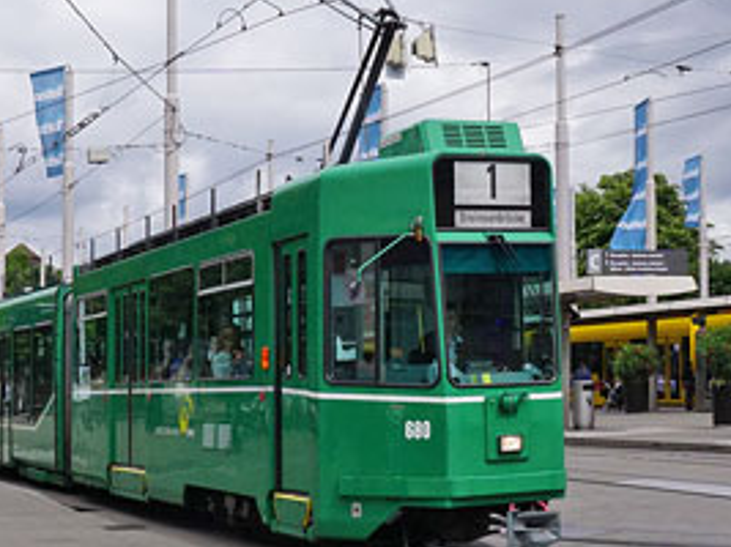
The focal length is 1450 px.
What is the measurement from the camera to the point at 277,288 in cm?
1111

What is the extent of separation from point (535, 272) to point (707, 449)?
50.2ft

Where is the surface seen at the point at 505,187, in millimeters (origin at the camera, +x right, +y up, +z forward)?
(1001, 619, 10515)

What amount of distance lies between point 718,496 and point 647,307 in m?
24.7

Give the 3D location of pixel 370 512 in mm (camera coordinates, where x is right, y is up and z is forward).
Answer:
(37, -1678, 10117)

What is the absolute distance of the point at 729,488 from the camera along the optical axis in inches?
678

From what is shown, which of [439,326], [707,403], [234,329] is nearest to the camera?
[439,326]

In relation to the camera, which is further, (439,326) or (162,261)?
(162,261)

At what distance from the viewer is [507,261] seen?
10.4 metres

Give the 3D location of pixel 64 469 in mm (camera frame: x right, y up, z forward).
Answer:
(-3689, -2398, 17526)

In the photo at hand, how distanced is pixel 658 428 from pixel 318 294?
22135 mm

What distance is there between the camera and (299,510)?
1061 centimetres

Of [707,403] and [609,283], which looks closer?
[609,283]

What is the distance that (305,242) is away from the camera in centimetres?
1067

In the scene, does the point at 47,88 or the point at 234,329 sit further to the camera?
the point at 47,88

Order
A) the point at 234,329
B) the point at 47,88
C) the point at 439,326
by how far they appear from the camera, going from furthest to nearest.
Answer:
the point at 47,88 → the point at 234,329 → the point at 439,326

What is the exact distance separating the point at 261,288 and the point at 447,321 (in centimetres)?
189

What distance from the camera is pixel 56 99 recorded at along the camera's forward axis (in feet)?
94.0

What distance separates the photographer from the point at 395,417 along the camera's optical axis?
32.8 feet

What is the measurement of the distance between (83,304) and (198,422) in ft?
14.5

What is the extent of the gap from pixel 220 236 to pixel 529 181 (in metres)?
2.99

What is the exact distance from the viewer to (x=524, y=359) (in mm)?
10302

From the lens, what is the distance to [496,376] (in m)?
10.2
